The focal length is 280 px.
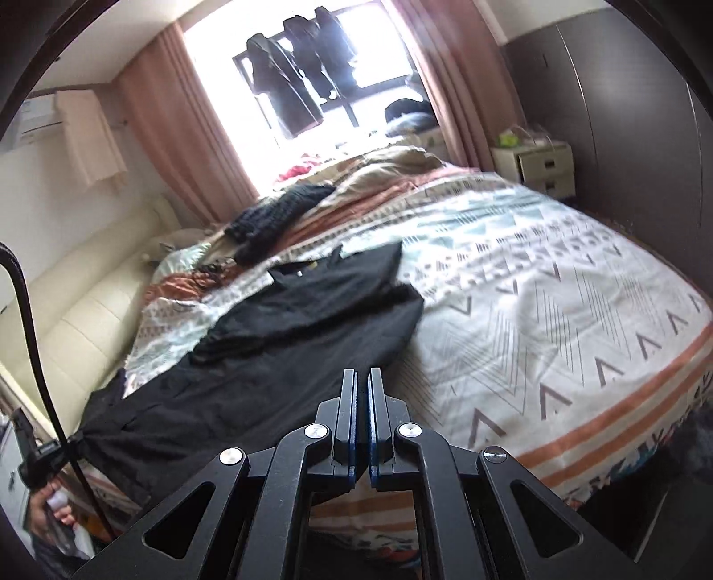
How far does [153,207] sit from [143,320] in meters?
1.09

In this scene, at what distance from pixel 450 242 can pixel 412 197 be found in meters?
0.37

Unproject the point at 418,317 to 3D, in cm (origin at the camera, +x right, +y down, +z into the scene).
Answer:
(8.6, 1.6, 39.4)

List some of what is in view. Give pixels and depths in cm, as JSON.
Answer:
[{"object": "nightstand", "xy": [535, 165], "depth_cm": 107.3}, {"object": "garment", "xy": [290, 339], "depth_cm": 48.0}]

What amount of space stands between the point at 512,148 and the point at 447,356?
141.2 centimetres

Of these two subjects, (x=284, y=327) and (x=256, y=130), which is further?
(x=256, y=130)

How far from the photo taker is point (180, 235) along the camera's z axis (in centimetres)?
146.4

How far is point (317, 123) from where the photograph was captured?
1.74m

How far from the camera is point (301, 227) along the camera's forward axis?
107.7cm

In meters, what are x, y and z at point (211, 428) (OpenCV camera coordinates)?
(-0.232, 0.191, 0.356)

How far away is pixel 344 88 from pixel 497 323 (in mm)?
2199

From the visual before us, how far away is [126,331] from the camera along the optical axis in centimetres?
107.0

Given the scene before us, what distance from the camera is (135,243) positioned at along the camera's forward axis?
1318 millimetres

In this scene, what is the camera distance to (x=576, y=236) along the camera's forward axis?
0.38m

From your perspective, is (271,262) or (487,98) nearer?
(271,262)

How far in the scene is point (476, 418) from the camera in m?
0.24

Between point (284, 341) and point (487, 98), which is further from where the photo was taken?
point (487, 98)

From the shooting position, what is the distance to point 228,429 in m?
0.35
